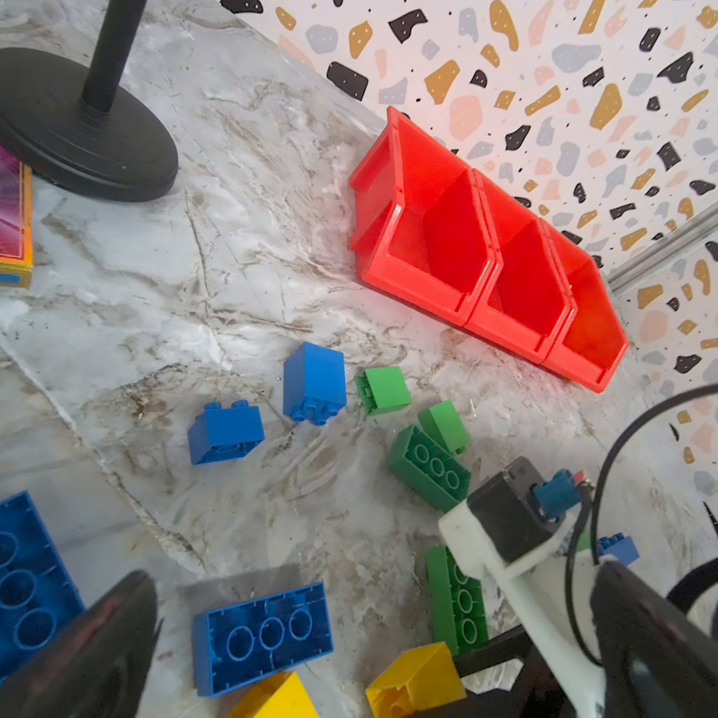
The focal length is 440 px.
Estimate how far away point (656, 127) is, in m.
0.677
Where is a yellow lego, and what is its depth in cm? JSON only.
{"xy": [418, 683], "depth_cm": 23.1}
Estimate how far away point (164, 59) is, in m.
0.395
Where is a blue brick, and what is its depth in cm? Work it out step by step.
Location: (225, 434)
Edge pixels: (188, 436), (262, 424)
Size in pixels = sqrt((262 - 188)**2 + (436 - 424)**2) = 75 px
Real size ~ 4.0 cm
Distance from the camera = focal length * real size / size in pixels = 440 * 4.0 / 75 = 23.5 cm
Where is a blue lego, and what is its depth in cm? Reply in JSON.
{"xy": [1, 565], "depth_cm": 17.1}
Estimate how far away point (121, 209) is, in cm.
29.8
